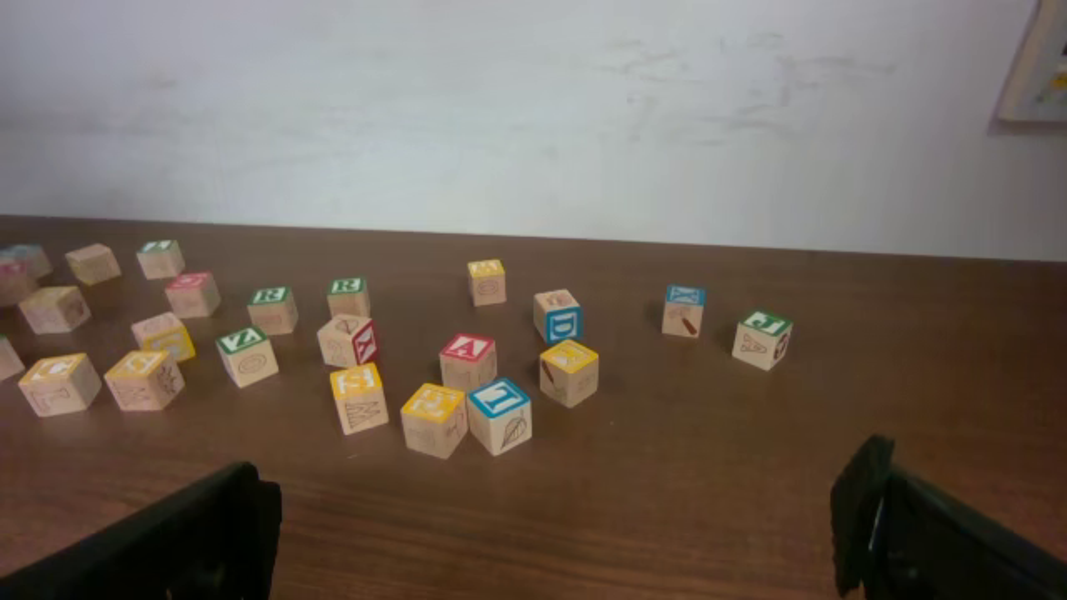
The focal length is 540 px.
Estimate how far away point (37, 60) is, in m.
0.638
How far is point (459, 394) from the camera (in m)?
0.343
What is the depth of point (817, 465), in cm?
32.6
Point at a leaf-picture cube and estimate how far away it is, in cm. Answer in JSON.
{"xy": [569, 359], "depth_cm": 37.5}
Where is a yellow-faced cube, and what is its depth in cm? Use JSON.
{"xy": [354, 382], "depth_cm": 35.8}
